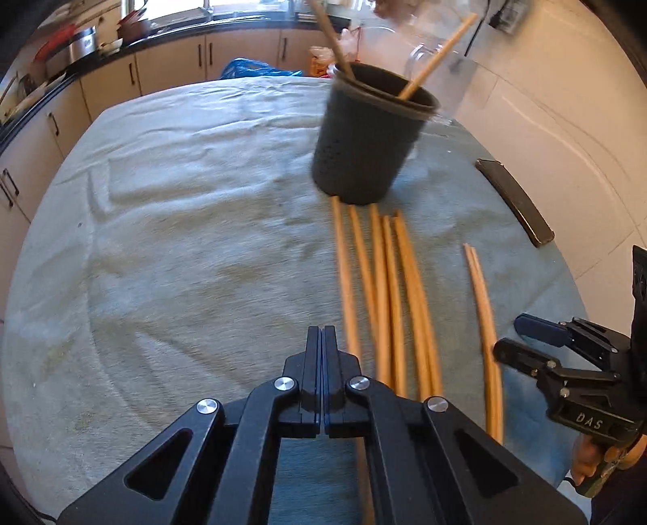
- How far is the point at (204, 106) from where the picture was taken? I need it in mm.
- 264 millimeters
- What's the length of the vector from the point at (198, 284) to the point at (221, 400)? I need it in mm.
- 73 millimeters
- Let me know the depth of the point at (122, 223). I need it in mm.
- 154 millimeters
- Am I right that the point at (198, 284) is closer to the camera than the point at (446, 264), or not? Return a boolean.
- true
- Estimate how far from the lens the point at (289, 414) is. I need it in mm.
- 68 millimeters
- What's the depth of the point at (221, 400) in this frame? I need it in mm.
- 114 millimeters
